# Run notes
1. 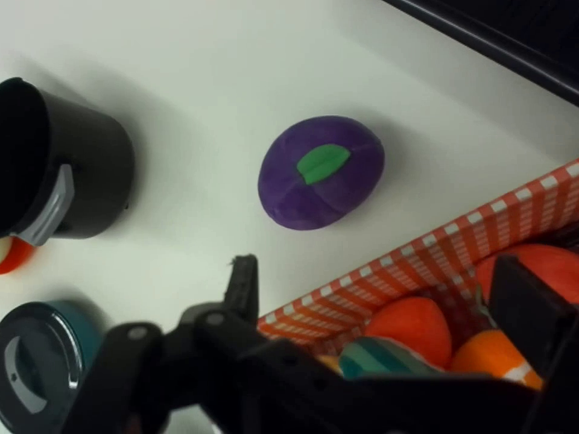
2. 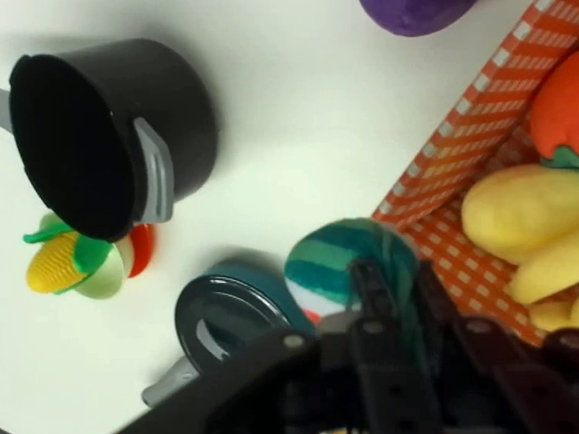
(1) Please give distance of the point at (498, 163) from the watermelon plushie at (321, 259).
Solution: That's roughly 15.7 centimetres.
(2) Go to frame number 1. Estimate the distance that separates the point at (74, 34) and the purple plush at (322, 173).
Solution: Roughly 31.2 centimetres.
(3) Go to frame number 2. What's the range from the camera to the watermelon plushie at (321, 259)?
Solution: Looks like 17.3 centimetres.
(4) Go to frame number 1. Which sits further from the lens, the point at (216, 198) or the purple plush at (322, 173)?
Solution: Looks like the point at (216, 198).
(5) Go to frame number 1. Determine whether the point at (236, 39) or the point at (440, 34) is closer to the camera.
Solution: The nearer one is the point at (440, 34).
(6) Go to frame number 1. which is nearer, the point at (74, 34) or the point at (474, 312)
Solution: It's the point at (474, 312).
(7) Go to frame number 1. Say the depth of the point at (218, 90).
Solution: Close to 35.5 centimetres.
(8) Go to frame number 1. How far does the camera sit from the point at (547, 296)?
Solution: Looks like 12.7 centimetres.
